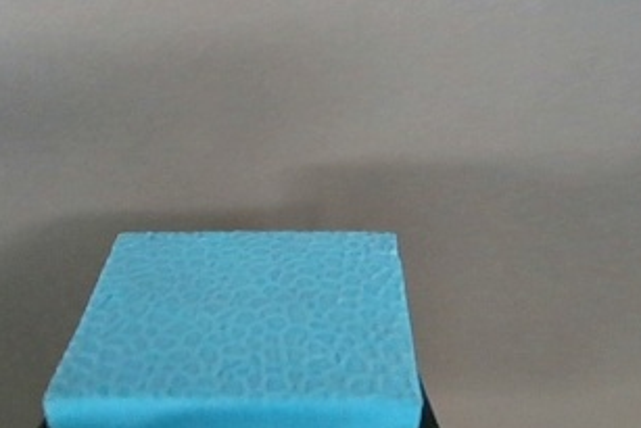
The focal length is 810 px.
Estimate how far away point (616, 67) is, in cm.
22.3
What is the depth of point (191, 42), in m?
0.228
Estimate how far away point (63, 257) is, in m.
0.239
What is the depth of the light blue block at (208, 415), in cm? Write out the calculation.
Actual size ≈ 5.5 cm
Opposite edges: (46, 415), (418, 415)
Size in the image = 418 - 46 = 372 px
Depth = focal length · actual size / size in the image = 810 · 5.5 / 372 = 12.0 cm
